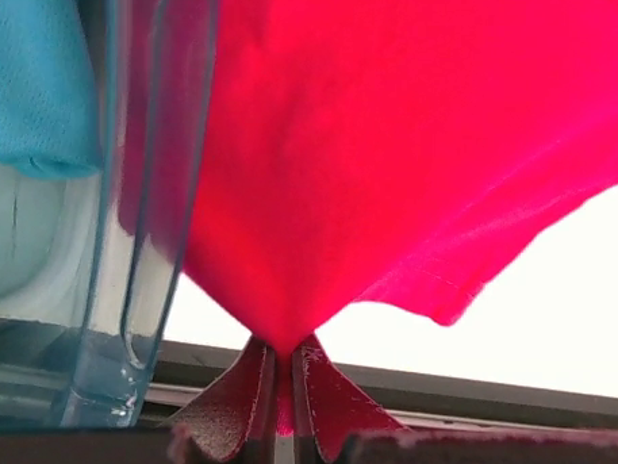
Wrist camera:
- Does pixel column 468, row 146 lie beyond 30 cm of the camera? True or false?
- false
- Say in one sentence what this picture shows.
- A gripper is pinching a red cloth over a white surface, next to a transparent plastic container.
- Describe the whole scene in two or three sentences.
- A bright red cloth hangs from the tips of a gripper at the bottom of the view, spreading out across a white surface. On the left is a clear bluish plastic container with a light blue fabric item in it. A dark strip runs along the lower edge of the white surface.
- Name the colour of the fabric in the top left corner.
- Light blue
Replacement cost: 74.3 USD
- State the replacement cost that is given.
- 74.3 USD
